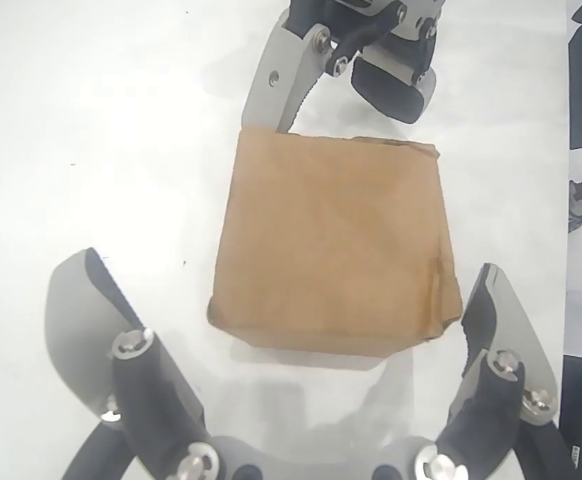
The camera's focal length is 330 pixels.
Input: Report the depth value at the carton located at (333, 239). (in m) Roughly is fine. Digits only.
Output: 0.12
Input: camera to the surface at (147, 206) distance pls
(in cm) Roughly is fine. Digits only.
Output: 22
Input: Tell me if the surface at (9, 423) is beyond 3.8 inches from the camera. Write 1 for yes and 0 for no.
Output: 1
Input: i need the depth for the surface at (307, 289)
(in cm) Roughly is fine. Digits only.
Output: 11
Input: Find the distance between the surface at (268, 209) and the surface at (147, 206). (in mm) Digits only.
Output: 127
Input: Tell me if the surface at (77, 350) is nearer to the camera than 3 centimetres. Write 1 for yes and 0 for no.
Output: 0
